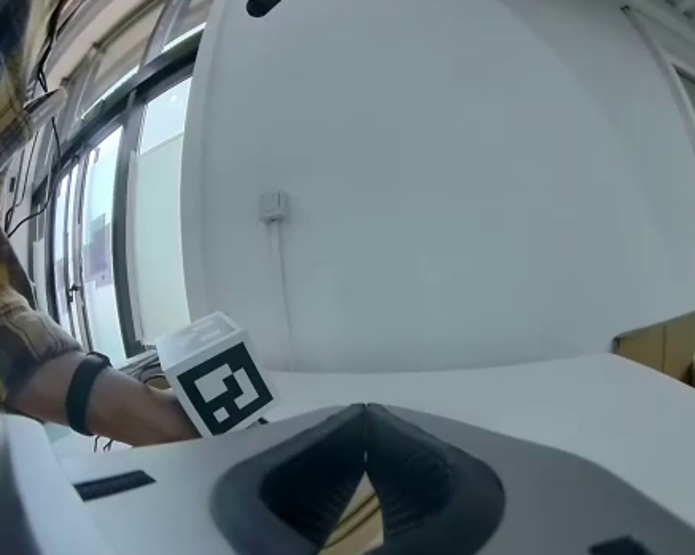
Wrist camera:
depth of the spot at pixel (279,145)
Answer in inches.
28 inches
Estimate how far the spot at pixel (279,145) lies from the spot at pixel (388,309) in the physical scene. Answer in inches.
24 inches
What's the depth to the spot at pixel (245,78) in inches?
29 inches
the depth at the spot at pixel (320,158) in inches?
27 inches
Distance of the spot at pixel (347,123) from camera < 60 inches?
Yes
